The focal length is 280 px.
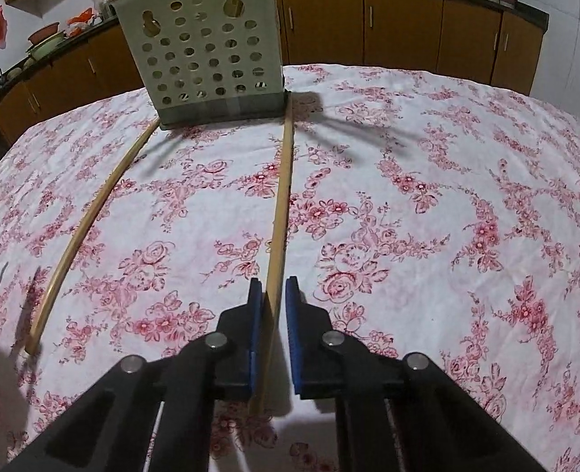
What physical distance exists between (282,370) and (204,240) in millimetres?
85

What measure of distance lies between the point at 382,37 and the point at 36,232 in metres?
1.442

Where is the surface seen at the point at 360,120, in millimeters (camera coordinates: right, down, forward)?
(63, -100, 221)

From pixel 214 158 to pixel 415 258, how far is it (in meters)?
0.159

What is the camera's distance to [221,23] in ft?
0.517

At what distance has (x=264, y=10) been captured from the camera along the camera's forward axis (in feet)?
0.496

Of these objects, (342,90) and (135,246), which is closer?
(135,246)

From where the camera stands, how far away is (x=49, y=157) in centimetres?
24.6

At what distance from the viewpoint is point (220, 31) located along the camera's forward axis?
163 mm

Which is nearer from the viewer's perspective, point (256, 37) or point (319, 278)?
point (319, 278)

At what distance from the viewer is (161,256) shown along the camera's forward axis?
0.487ft

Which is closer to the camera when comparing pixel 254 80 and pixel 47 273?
pixel 47 273

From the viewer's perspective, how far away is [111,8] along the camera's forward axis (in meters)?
1.102

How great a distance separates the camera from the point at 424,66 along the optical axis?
3.617ft

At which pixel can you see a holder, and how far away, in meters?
(208,62), 0.185 meters

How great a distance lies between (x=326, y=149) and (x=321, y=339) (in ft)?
0.500

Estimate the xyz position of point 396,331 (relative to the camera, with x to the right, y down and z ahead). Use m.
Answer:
(0.050, 0.045, 0.116)

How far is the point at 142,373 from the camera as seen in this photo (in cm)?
6.2
